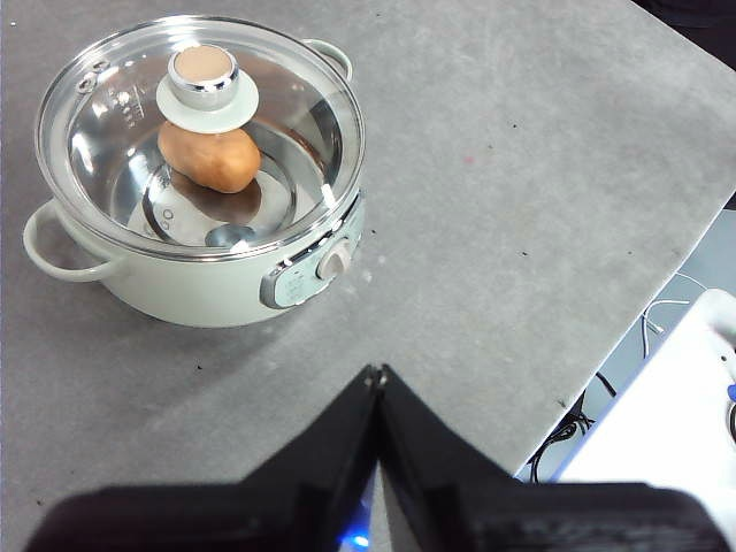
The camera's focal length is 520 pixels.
> distance from camera to the potato at (209, 156) in centimetres? Leave out the unit.
43.4
> Can you tell how far the surface at (87, 374) is from the camera in centimetres? Leave out the unit.
44.1
> Guess how far the surface at (217, 420) is from the lens. [centimetres] Leave out the unit.
43.8
> Which of the surface at (357, 500) and the surface at (305, 247) is the camera farther from?
surface at (305, 247)
> I want to know how far the surface at (428, 104) is from the camera. [centimetres] Leave out the unit.
64.7
